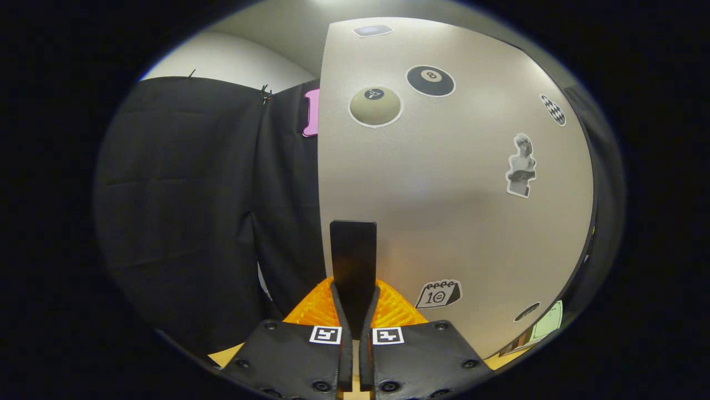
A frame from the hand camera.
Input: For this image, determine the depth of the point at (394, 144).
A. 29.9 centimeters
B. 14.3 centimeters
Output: B.
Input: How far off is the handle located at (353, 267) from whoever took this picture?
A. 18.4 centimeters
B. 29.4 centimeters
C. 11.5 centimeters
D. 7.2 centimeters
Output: C.
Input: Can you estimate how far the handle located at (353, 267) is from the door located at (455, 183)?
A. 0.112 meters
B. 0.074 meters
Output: A.
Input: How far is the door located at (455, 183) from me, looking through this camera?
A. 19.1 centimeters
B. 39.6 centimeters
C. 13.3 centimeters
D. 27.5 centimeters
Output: C.
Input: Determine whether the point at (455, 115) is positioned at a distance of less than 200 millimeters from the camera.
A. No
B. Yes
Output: B.
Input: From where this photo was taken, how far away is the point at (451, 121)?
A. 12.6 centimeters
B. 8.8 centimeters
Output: A.
